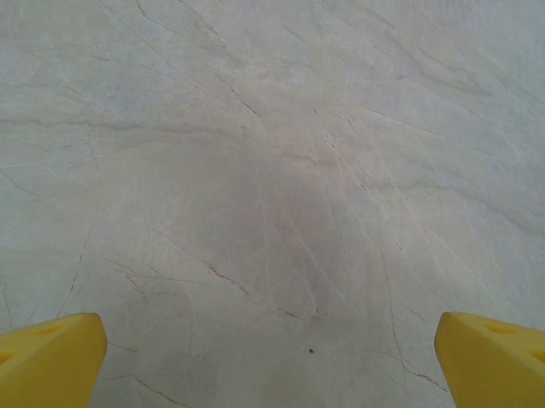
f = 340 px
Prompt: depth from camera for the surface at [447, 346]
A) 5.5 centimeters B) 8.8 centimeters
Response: B

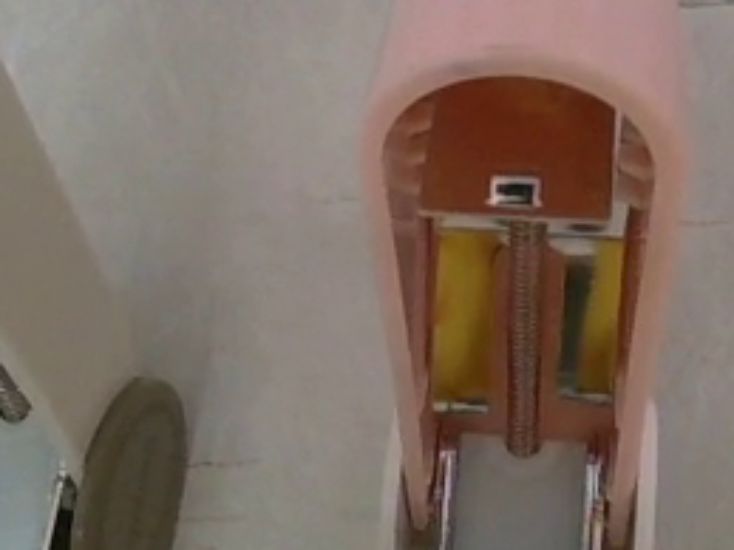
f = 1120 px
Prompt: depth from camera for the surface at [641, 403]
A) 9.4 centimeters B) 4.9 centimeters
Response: A

